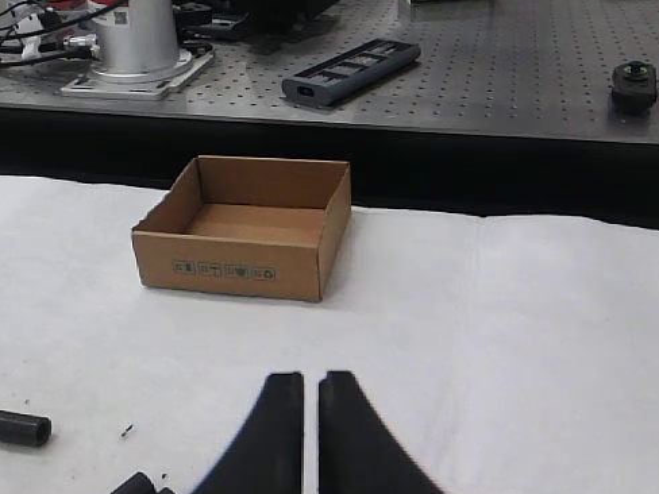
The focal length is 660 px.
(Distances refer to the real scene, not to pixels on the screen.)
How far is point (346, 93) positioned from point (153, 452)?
0.453 meters

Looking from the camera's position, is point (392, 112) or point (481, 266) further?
point (392, 112)

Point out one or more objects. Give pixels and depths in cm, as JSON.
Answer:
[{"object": "box", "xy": [227, 270], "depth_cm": 51.0}, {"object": "sleeves", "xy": [18, 428], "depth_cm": 39.5}]

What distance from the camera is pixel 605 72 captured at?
2.502 ft

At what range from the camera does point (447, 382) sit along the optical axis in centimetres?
43.4

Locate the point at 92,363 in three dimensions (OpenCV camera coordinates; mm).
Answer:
(-165, 81, 460)

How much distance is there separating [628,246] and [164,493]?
0.414 m

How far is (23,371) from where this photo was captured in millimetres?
455

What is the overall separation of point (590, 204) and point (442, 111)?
0.171 m

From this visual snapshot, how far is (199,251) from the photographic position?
50.6cm

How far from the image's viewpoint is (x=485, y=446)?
39.1cm

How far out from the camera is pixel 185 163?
731 millimetres

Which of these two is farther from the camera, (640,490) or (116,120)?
(116,120)

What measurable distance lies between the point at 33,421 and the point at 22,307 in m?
0.148

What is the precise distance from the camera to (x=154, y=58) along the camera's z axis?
76.5 centimetres

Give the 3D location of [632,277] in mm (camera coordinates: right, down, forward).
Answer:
(234, 23, 522)

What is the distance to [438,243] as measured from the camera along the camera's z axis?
1.883ft

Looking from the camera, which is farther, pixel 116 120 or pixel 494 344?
pixel 116 120
